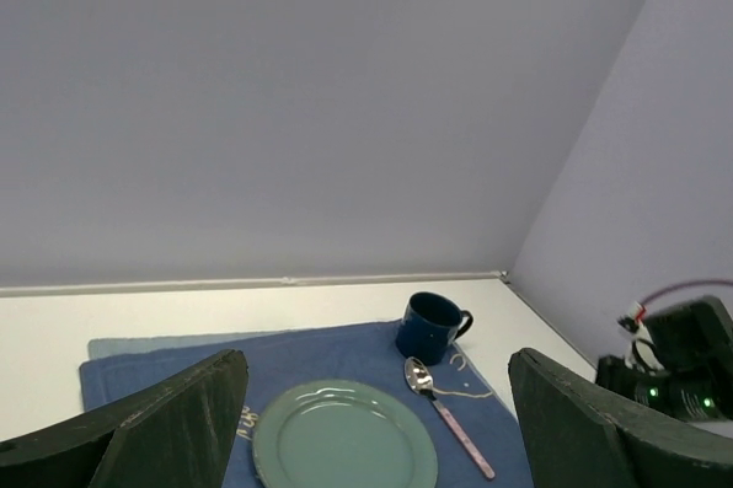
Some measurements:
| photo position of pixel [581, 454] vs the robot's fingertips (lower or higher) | lower |
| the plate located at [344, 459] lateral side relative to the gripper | left |
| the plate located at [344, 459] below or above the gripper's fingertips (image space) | below |
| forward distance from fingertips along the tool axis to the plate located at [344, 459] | 12.9 cm |
